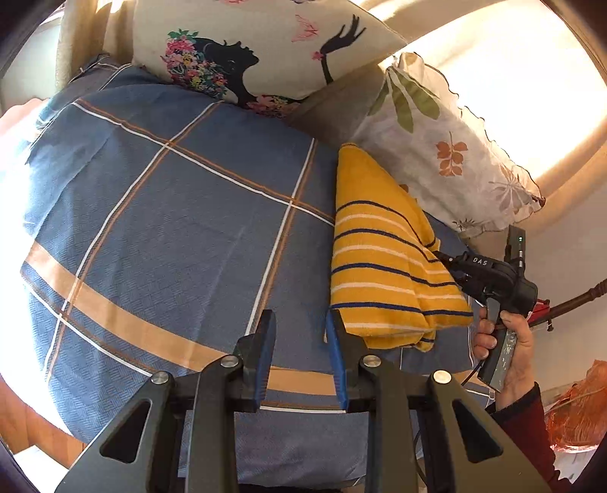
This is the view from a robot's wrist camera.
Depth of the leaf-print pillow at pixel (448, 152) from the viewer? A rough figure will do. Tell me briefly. Estimated at 0.32 m.
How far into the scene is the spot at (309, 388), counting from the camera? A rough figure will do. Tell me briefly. Looks like 0.21 m.
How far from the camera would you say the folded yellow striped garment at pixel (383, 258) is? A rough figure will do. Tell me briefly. 0.25 m, roughly.
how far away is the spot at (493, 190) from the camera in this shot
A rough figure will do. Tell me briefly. About 0.34 m.
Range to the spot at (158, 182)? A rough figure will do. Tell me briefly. 0.22 m, roughly.
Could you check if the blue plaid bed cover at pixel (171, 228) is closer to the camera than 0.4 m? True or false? True.
